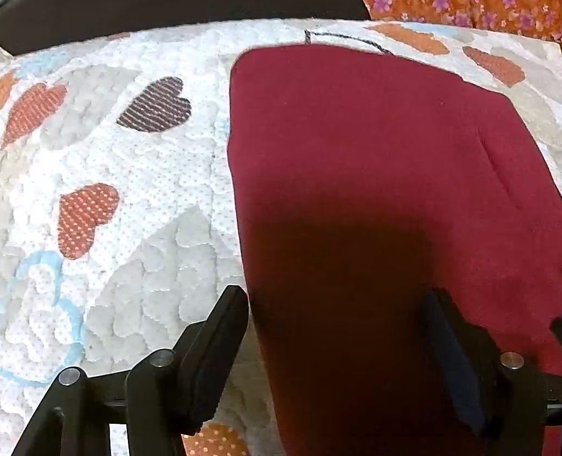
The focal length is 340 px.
- Which object has the greater depth, the point at (x=131, y=223) or the point at (x=254, y=394)?
- the point at (x=131, y=223)
- Need depth of the point at (x=199, y=78) from the camera. (Unit: centimeters)
- approximately 29.5 centimeters
- I need to know: is the point at (x=354, y=307) over 20 centimeters from the camera? Write 1 for yes and 0 for no.
- 0
- Between the point at (x=354, y=307) and the point at (x=194, y=261), how far is it in centimeters?
- approximately 10.6 centimeters
- Estimate depth: the point at (x=294, y=324). (Unit: centimeters)
- approximately 12.0 centimeters
- Give me the range from the camera to the point at (x=194, y=261). (Unit: centimeters)
- approximately 19.2 centimeters
